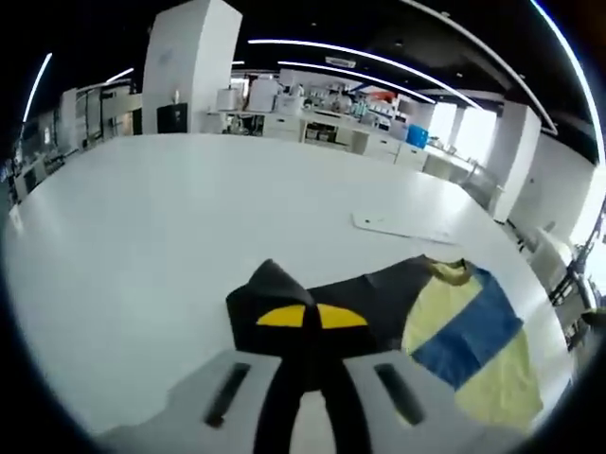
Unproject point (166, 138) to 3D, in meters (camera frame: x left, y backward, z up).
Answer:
(0.762, -0.789, 0.453)

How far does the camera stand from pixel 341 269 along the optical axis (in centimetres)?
29.1

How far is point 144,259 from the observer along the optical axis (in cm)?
22.5

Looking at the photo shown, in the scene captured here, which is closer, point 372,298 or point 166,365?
point 166,365

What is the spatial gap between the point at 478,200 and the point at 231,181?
2.88 meters

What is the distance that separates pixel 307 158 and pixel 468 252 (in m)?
0.60

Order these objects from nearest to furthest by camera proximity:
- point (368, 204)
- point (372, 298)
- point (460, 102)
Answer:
point (372, 298)
point (368, 204)
point (460, 102)

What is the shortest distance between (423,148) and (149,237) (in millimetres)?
2809

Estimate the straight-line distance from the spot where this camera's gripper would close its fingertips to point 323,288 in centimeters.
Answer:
13.8

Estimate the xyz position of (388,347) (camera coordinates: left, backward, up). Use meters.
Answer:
(-0.089, -0.184, -0.141)

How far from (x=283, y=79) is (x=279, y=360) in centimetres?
716.2

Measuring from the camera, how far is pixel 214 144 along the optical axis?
731 millimetres

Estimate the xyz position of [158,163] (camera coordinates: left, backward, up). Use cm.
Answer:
(51.7, -51.8, 20.8)

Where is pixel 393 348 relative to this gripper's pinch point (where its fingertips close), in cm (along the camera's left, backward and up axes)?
(-9.7, -5.7, -9.1)

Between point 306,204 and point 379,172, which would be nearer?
point 306,204

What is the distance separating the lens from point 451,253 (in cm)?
36.7

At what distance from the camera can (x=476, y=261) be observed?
1.173 ft

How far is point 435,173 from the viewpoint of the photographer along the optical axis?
3.00 meters

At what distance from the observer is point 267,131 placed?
2.01 metres

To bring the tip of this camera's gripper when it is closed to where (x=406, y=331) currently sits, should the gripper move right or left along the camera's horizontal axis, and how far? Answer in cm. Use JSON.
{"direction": "right", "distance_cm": 12.6}

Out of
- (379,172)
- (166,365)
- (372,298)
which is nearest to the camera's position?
(166,365)

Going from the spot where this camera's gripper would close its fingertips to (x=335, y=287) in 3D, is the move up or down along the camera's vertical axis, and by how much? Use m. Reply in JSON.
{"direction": "down", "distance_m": 0.035}

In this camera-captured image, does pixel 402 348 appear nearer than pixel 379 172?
Yes

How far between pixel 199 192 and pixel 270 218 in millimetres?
191

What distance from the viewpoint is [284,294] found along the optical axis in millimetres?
137

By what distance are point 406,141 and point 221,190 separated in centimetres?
263.6

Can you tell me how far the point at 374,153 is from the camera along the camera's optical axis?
213.1 centimetres
